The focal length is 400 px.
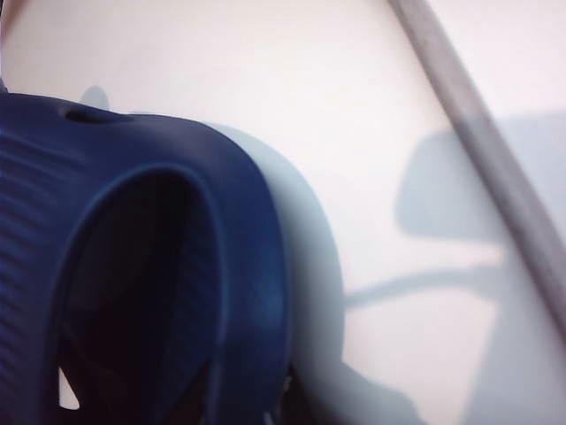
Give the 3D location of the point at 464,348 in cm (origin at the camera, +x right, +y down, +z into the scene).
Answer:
(3.5, 2.7, 8.0)

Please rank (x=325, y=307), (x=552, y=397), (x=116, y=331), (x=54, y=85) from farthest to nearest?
(x=54, y=85), (x=116, y=331), (x=325, y=307), (x=552, y=397)

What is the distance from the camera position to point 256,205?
0.354 ft

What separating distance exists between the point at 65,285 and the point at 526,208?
0.332ft

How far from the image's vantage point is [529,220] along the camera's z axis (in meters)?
0.07

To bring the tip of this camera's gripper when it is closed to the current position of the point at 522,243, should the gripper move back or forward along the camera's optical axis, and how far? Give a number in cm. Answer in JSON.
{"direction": "back", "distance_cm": 2.1}

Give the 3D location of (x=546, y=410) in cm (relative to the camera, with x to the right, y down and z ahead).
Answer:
(4.4, 3.4, 6.9)

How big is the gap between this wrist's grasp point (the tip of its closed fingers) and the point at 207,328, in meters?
0.02

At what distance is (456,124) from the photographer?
0.09m

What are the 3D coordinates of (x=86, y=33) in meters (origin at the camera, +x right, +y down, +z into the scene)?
(-0.143, -0.126, 0.286)

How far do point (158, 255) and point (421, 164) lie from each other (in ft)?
0.27

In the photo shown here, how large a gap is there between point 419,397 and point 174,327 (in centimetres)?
7.1

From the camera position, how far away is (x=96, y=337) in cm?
13.8

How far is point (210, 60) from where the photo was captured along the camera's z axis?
6.36 inches

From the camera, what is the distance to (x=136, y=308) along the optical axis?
5.14 inches

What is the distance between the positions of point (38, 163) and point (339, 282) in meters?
0.09

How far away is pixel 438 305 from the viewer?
85 mm

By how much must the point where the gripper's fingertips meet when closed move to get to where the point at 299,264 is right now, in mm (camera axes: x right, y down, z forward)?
(12, -22, 17)

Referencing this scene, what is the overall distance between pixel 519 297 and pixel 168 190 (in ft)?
0.30

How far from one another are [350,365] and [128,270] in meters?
0.08

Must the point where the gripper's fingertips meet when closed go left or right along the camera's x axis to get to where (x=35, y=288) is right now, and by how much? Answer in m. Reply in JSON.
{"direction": "left", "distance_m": 0.052}

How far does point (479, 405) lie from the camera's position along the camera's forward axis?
76mm

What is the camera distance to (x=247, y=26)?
0.15 m

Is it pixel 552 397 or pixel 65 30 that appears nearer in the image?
pixel 552 397

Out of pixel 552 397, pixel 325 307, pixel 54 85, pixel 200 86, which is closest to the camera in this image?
pixel 552 397

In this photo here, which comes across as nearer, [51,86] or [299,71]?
[299,71]

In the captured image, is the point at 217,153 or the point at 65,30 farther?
the point at 65,30
